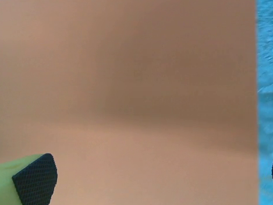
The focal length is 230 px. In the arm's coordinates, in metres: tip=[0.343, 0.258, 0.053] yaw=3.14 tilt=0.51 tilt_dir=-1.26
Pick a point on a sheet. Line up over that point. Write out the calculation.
Sheet: pixel (120, 94)
Where the gripper would land: (176, 140)
Error right in the image ~ -0.033 m
Error up in the image ~ 0.027 m
Image right, in the arm's axes = (cos(yaw), sin(yaw)) = (cos(3.14), sin(3.14)) = (-1.000, 0.002)
Image up, in the arm's axes = (-sin(yaw), cos(yaw)) = (-0.002, -1.000)
Move = error right * image right + error up * image up = -0.033 * (-1.000, 0.002) + 0.027 * (-0.002, -1.000) = (0.033, -0.027) m
Goal = tip + move = (0.343, 0.258) + (0.033, -0.027) = (0.376, 0.231) m
Distance to move = sqrt(0.033**2 + (-0.027)**2) = 0.043 m
Lined up already (within 0.02 m)? 0.043 >= 0.02, so no
